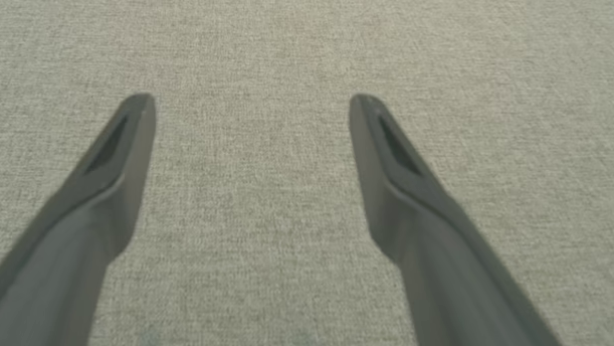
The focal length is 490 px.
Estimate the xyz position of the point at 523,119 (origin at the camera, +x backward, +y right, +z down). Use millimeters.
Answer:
(-235, 98, -26)

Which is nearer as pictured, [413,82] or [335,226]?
[335,226]

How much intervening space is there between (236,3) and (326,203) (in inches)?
5.30

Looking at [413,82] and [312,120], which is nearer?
[312,120]

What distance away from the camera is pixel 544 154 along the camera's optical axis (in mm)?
224

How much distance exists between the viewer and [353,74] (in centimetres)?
23.8

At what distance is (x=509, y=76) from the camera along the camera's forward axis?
25.4 cm

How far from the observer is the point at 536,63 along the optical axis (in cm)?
26.4

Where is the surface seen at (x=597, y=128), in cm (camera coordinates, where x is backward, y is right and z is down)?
(-23.9, 13.2, -2.2)

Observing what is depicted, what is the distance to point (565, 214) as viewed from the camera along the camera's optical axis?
0.682 feet

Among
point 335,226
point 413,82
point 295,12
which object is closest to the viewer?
point 335,226

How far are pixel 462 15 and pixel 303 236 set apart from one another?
0.177m

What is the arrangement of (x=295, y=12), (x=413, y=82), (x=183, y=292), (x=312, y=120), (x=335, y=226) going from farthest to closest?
(x=295, y=12)
(x=413, y=82)
(x=312, y=120)
(x=335, y=226)
(x=183, y=292)

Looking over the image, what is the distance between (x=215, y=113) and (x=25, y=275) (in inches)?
5.91

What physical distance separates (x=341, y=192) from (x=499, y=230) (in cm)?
6.0

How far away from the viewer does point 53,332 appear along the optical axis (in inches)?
2.61

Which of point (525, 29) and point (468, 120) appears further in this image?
point (525, 29)

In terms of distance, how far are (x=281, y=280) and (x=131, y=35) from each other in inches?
5.67

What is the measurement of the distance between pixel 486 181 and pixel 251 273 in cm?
10.3

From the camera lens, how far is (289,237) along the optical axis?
0.600 ft

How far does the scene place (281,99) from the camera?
22.1 centimetres

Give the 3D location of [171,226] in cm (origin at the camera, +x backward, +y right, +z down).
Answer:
(-17.7, -4.8, 1.9)

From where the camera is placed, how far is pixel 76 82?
8.18 inches
